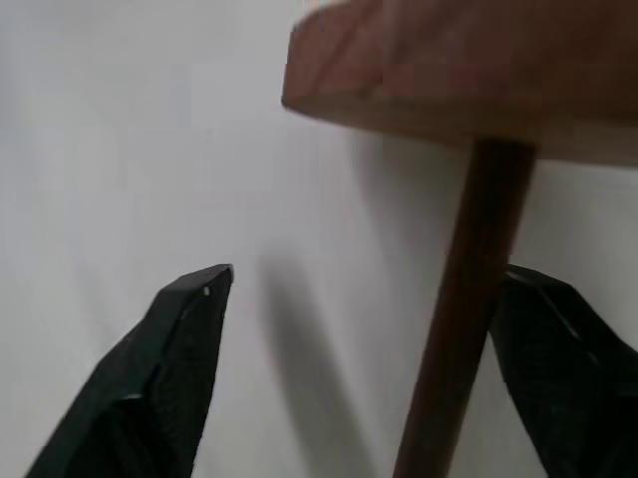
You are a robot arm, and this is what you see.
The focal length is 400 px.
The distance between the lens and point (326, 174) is 127 mm.
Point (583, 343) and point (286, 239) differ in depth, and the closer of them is point (583, 343).
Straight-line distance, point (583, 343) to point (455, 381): 27 mm.
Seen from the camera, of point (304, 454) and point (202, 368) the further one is point (304, 454).
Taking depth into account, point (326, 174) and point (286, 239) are 25 mm apart.
